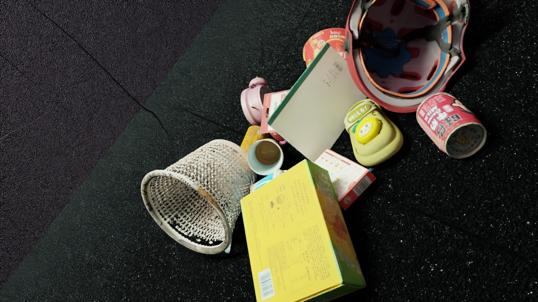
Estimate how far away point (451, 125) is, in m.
0.544
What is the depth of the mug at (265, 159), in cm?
88.1
